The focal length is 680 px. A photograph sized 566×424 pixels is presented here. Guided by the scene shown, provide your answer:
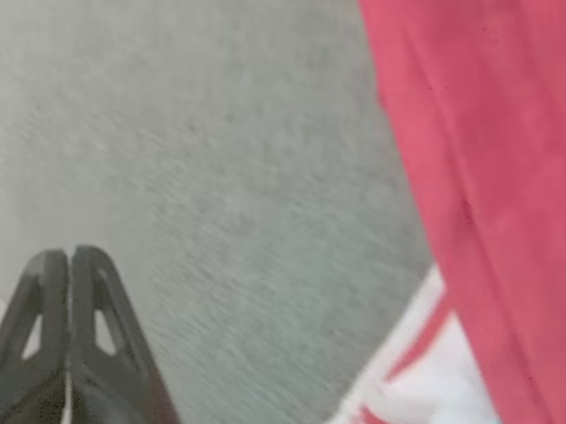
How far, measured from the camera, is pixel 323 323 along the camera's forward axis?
17.0 centimetres

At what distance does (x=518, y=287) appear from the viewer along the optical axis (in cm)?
11.2

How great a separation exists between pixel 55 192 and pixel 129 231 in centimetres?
5.2

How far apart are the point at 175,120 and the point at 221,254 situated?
0.046 metres

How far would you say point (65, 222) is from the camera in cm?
24.5

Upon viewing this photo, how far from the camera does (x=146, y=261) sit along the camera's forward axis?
21.3 cm

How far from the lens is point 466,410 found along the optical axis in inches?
4.95

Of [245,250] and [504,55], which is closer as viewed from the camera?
[504,55]

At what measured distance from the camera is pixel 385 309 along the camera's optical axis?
0.160m

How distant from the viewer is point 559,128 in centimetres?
11.7

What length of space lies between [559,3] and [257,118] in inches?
3.27

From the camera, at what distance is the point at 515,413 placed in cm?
10.9

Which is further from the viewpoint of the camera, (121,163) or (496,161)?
(121,163)

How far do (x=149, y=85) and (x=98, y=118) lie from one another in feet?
0.095

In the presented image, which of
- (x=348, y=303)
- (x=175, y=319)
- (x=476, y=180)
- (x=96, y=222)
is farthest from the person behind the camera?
(x=96, y=222)

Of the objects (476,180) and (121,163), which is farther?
(121,163)

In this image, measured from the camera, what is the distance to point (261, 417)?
18.1cm

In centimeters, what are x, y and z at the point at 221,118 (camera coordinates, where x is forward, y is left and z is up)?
(19.6, 1.7, 2.7)

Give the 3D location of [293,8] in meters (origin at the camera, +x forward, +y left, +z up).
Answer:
(0.184, -0.002, 0.052)

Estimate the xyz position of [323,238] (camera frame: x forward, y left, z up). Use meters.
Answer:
(0.171, -0.009, -0.006)

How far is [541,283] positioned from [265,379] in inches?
3.38

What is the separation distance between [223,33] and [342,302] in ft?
0.277

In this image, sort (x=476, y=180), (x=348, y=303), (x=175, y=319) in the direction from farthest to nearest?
(x=175, y=319)
(x=348, y=303)
(x=476, y=180)
